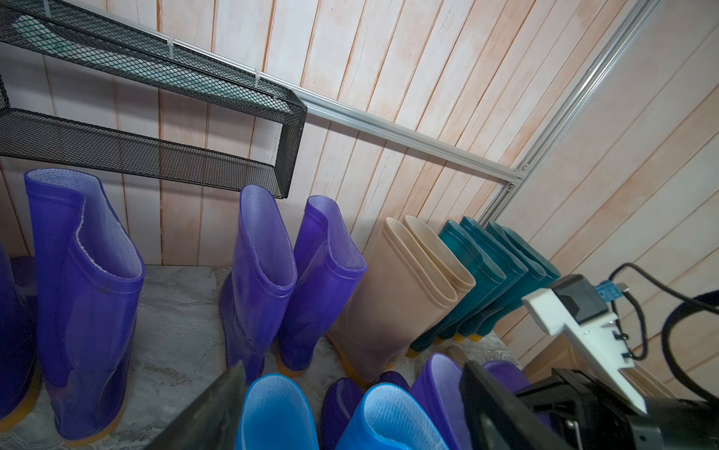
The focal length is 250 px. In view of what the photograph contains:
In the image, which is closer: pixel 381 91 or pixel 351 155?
pixel 381 91

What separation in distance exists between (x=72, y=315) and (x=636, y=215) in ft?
3.170

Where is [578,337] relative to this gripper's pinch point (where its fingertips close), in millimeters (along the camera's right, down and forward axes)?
(171, 25, 95)

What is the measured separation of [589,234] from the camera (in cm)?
64.7

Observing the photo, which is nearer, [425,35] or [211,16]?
[211,16]

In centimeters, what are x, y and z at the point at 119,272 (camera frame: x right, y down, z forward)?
(-18.1, 3.1, 19.4)

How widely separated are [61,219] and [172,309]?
10.54 inches

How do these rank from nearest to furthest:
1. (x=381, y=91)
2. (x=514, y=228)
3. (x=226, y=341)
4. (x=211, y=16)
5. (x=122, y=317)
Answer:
(x=122, y=317) → (x=211, y=16) → (x=226, y=341) → (x=381, y=91) → (x=514, y=228)

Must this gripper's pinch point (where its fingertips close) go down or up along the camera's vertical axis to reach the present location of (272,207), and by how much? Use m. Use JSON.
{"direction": "up", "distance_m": 0.077}

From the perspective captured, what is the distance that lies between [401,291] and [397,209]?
373 mm

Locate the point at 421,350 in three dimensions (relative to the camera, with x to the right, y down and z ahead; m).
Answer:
(0.147, 0.244, 0.543)

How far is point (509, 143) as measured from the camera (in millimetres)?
710

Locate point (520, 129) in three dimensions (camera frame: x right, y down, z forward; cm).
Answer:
(46.4, -26.1, 69.4)

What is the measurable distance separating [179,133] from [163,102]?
45mm

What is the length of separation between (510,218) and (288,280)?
80.5 centimetres

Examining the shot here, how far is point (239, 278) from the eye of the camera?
28.8cm

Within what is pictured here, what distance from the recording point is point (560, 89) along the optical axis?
2.176 feet

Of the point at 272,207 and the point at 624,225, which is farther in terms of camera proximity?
the point at 624,225

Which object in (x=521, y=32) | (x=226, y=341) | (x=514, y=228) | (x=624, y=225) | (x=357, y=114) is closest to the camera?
(x=226, y=341)

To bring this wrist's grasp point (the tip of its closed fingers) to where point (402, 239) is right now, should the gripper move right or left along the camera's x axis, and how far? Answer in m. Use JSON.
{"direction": "right", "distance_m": 0.080}

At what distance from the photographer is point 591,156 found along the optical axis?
651mm

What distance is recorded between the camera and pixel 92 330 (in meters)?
0.207

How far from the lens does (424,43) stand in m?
0.483

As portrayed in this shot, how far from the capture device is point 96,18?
287 millimetres

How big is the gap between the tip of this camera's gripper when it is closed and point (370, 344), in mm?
357

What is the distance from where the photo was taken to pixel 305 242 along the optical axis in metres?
0.378

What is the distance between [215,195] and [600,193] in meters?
0.910
